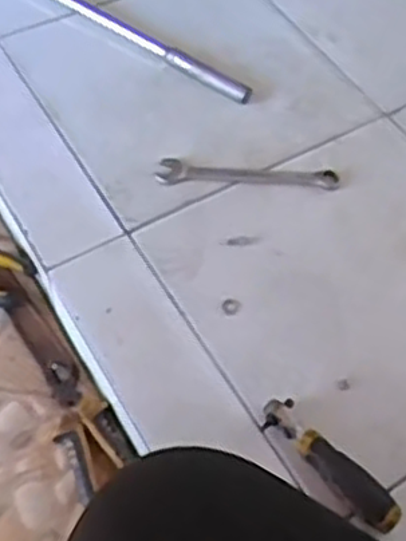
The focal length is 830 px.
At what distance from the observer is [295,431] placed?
0.644 metres

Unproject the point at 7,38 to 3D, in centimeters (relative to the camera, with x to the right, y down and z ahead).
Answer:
(-21.7, -25.7, 91.1)

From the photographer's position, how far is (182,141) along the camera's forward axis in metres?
0.821

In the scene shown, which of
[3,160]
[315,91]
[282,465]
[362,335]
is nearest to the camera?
[282,465]

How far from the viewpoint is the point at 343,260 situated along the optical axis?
749 millimetres

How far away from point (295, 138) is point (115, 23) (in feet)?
0.823

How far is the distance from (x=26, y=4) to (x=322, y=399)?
583 millimetres

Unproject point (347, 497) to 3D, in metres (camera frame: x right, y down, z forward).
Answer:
(0.104, 0.161, 0.615)

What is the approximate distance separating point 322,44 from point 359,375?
0.431 meters

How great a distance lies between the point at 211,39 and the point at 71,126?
0.760 feet

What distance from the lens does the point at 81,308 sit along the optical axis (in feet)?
2.366

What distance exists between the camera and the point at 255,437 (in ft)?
2.157

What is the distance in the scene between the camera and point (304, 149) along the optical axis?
83.8 cm

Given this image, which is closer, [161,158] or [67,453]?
[67,453]

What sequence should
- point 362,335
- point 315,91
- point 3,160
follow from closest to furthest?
point 362,335 < point 3,160 < point 315,91

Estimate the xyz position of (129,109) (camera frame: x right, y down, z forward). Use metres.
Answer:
(-0.076, -0.166, 0.849)

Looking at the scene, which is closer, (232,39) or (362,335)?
(362,335)

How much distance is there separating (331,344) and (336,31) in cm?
43.9

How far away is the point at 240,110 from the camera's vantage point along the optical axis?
847mm

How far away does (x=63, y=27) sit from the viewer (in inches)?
37.24

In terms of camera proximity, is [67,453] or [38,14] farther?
[38,14]

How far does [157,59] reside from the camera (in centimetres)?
89.5

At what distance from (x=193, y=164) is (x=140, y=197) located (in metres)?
0.064
